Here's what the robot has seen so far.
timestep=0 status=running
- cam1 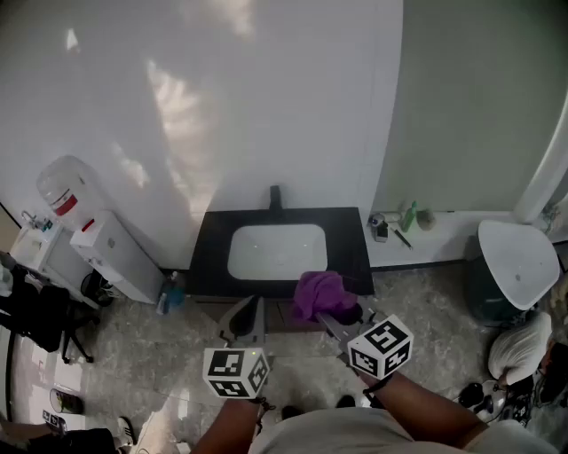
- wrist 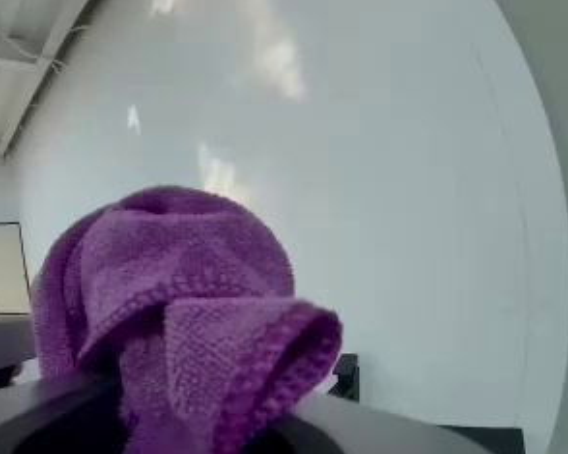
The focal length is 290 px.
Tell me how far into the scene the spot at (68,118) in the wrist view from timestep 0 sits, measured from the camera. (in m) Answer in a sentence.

The camera sees the spot at (68,118) in the wrist view from timestep 0 at a depth of 1.55 m.

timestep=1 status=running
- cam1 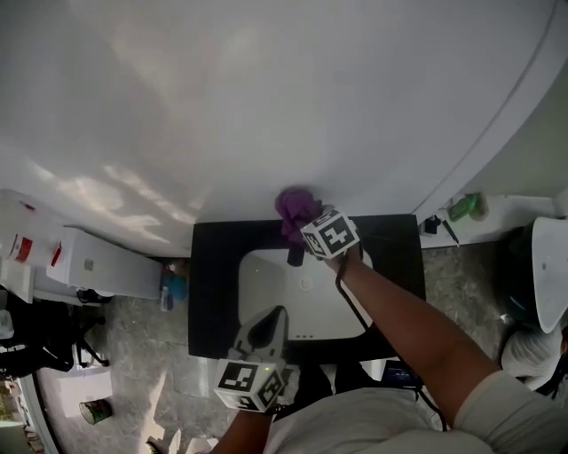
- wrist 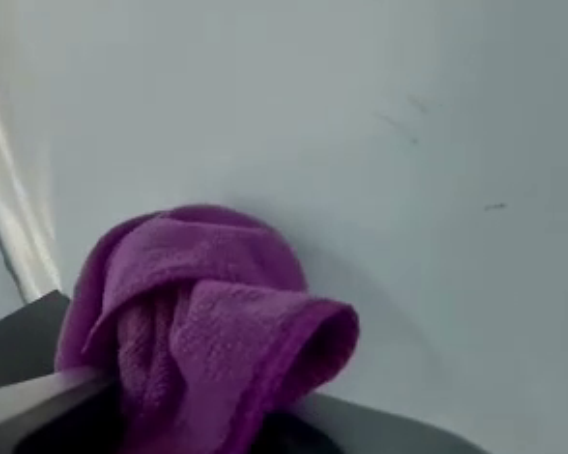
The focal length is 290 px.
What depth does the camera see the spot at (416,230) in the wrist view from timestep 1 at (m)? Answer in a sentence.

The spot at (416,230) in the wrist view from timestep 1 sits 0.11 m from the camera.

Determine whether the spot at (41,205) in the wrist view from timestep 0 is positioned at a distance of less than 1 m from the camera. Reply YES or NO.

NO.

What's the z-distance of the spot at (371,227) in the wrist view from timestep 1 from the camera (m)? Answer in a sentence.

The distance from the camera to the spot at (371,227) in the wrist view from timestep 1 is 0.12 m.

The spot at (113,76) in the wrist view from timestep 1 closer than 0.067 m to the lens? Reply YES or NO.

NO.

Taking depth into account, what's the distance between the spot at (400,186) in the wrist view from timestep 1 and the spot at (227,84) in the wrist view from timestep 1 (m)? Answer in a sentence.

The distance from the spot at (400,186) in the wrist view from timestep 1 to the spot at (227,84) in the wrist view from timestep 1 is 0.08 m.

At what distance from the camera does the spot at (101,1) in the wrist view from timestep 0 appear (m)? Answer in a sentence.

From where the picture was taken, the spot at (101,1) in the wrist view from timestep 0 is about 1.29 m away.

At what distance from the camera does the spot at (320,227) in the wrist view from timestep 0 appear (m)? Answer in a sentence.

The estimated depth of the spot at (320,227) in the wrist view from timestep 0 from the camera is 0.81 m.

